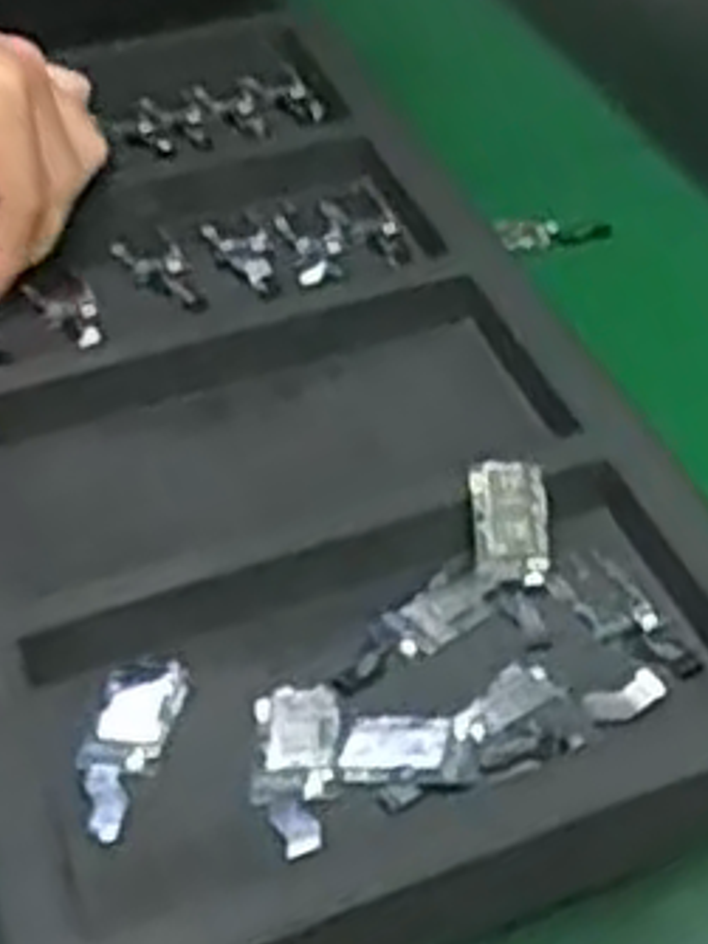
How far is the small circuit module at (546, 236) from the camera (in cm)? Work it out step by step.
Opposite edges: (498, 236), (612, 232)
Real span ≈ 4.9 cm
Span in pixels = √((612 - 498)² + (236 - 232)²) = 114 px
Focal length ≈ 1710 px
Distance = focal length · real span / span in pixels = 1710 · 4.9 / 114 = 73.5 cm
